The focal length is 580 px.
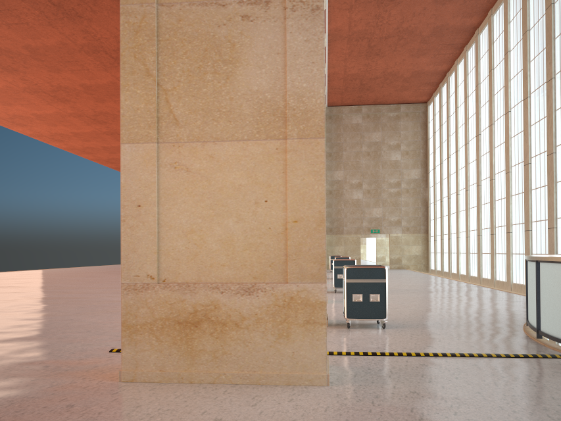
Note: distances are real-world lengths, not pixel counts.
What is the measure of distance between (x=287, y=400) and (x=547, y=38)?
2710 centimetres

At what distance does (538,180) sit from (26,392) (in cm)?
2811

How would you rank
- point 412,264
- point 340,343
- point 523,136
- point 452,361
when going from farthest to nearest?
1. point 412,264
2. point 523,136
3. point 340,343
4. point 452,361

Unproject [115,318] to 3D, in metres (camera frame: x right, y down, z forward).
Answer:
(-4.83, 3.14, 16.71)

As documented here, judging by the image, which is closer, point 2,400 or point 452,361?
point 2,400

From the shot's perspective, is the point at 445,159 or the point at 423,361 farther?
the point at 445,159

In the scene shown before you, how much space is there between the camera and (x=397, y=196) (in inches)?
2432

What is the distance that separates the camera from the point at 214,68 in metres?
8.63

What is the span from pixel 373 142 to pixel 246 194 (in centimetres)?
5531

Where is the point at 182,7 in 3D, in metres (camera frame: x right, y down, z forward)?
(-1.45, -2.98, 8.73)

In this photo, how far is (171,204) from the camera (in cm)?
854

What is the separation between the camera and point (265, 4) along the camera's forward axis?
8.63 meters

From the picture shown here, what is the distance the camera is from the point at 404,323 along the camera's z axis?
1517 cm

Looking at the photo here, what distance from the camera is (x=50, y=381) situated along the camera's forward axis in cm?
841

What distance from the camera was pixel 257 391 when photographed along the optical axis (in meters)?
7.82

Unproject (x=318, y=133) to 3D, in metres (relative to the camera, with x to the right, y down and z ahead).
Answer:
(0.54, -1.09, 8.41)

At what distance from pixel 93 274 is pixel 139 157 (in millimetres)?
45065

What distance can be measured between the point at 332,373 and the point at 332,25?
116 feet

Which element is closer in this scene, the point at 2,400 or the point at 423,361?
the point at 2,400

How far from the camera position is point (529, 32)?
104 feet

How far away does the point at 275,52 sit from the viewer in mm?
8577

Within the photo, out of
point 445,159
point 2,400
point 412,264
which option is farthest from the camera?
point 412,264

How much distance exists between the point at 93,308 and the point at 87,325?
492 cm
